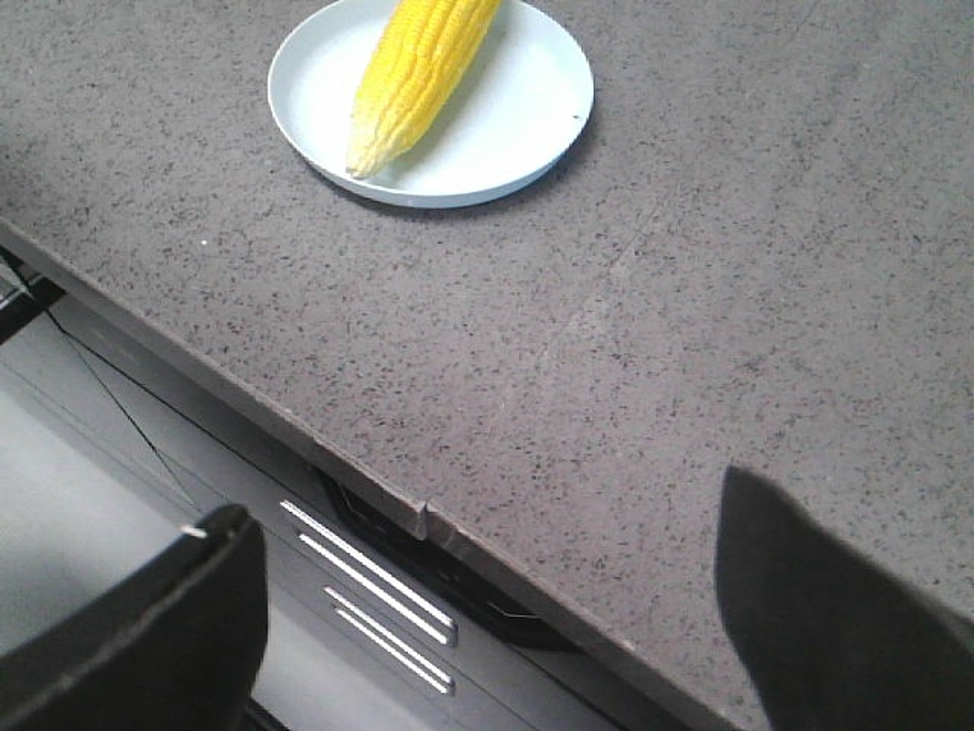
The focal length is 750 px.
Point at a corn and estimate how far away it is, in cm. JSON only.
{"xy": [431, 38], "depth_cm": 39.7}
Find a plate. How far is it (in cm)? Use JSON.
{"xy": [519, 107], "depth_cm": 44.4}
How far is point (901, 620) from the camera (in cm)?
7.7
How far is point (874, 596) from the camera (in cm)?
8.2
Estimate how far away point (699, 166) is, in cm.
42.8
